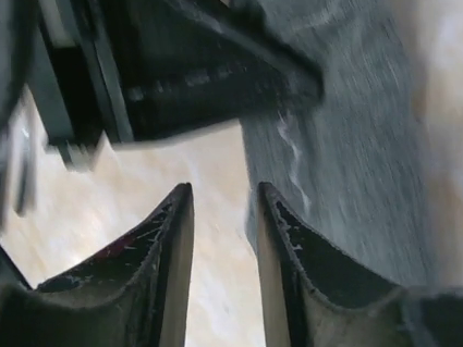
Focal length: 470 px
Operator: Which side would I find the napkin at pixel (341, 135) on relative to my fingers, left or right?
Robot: The answer is right.
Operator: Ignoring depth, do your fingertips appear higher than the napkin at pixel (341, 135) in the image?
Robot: No.
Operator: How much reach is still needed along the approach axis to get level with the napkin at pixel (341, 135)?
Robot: About 4.0 centimetres, forward only.
